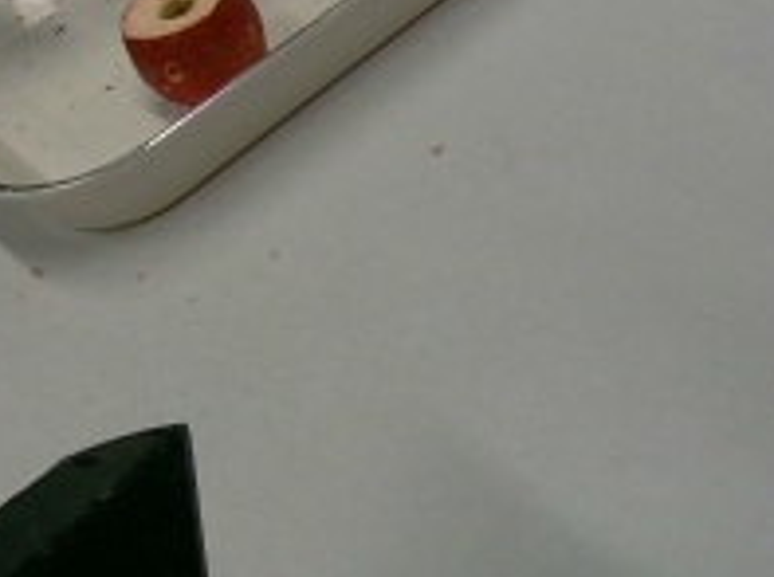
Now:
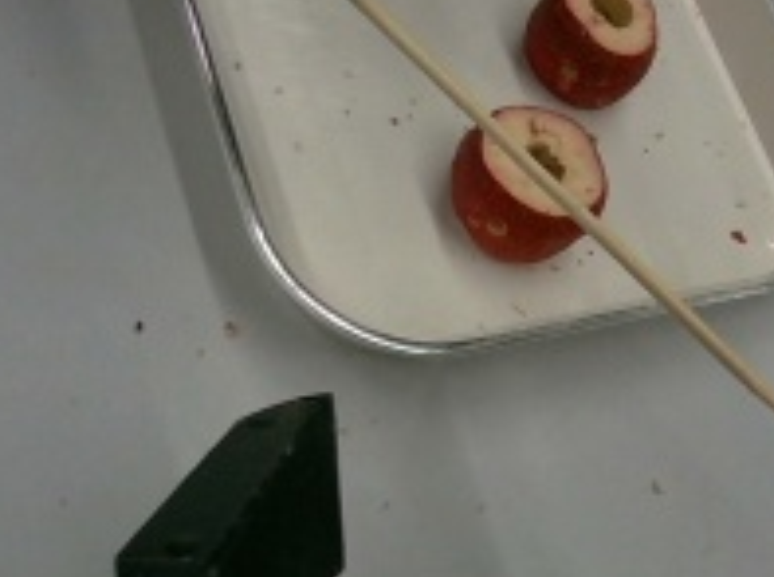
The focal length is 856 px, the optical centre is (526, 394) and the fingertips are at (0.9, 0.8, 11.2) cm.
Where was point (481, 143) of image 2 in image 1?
[123, 31]
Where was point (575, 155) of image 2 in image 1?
out of view
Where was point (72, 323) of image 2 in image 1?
out of view
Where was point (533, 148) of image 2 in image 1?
[167, 6]
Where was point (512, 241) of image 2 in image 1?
[195, 77]
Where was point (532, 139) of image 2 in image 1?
[162, 1]
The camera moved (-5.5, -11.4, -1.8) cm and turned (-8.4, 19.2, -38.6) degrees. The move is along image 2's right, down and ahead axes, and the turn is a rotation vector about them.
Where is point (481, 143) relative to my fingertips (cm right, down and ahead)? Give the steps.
Match in image 1: (123, 31)
Lens distortion: small
Corrected for the turn = (123, 31) rotated by (8.4, -19.2, 38.6) degrees = (153, -556)
Disparity in y = -556 - 143 = -699 px
Pixels from centre = -556 - 394 = -950 px
Depth = (focal length * move down - pixels from centre * move ahead) / disparity = (856 * (-11.4) - (-950) * (-1.8)) / (-699) = (-9758.4 - 1710) / (-699) = -11468.4 / (-699) = 16.4 cm
Right of the camera = (x - centre x) * depth / focal length = (481 - 526) * 16.4 / 856 = -0.9 cm
Down from the camera = (y - centre y) * depth / focal length = (143 - 394) * 16.4 / 856 = -4.8 cm
From the fingertips = (right, down, depth) - fingertips = (-0.9, -4.8, 16.4) - (0.9, 0.8, 11.2) = (-1.8, -5.6, 5.2) cm
Would the fingertips close on that exact spot? no
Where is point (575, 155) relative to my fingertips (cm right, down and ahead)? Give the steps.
Match in image 1: out of view, so can't triangulate
Depth ≈ 16.9 cm
Right of the camera = (x - centre x) * depth / focal length = (575 - 526) * 16.9 / 856 = 1.0 cm
Down from the camera = (y - centre y) * depth / focal length = (155 - 394) * 16.9 / 856 = -4.7 cm
From the fingertips = (right, down, depth) - fingertips = (1.0, -4.7, 16.9) - (0.9, 0.8, 11.2) = (0.1, -5.5, 5.7) cm
Would the fingertips close on that exact spot? no
